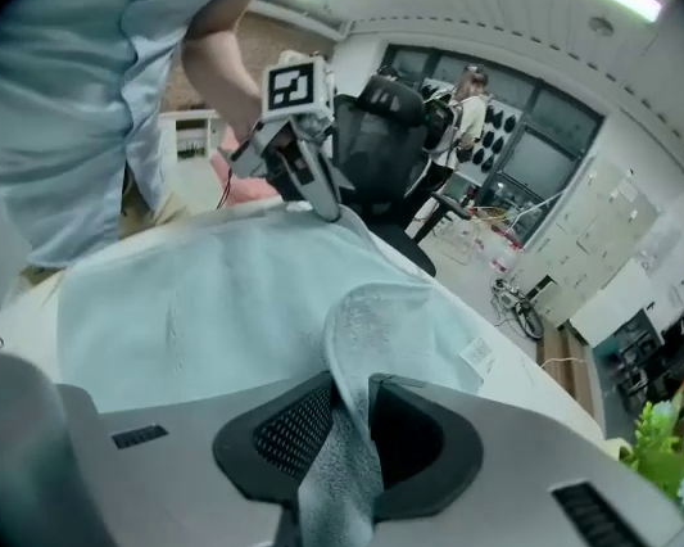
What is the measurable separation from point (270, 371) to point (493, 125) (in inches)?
136.39

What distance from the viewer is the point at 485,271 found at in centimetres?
200.0

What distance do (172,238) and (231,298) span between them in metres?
0.127

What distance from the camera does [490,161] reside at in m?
2.077

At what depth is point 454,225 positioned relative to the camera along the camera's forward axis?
227.4 centimetres

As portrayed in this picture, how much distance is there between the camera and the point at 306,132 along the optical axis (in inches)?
7.86

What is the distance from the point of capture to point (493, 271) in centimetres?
191.8

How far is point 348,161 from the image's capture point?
82.4 centimetres

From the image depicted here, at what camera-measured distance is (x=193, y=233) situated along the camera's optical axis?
0.669ft

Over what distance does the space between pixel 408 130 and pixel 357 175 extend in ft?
1.173

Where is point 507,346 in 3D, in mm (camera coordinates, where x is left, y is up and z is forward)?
(-220, -96, 199)

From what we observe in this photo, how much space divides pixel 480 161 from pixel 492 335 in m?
3.147

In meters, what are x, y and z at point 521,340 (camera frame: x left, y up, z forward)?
(-1.626, -0.603, 1.304)

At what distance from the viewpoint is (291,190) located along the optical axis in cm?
26.7

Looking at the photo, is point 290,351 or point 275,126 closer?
point 290,351

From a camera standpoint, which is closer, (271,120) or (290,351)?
(290,351)

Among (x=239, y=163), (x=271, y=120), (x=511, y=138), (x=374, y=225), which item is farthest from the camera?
(x=511, y=138)

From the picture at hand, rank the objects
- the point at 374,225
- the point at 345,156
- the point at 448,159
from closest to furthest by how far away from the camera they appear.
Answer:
the point at 345,156, the point at 374,225, the point at 448,159

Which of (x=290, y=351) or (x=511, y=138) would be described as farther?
(x=511, y=138)

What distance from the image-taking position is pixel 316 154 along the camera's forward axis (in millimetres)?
222

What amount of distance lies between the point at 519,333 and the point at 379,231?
5.558ft

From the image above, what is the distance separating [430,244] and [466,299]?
82.4cm

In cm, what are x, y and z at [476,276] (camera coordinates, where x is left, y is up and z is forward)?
(-148.1, -2.7, 186.9)
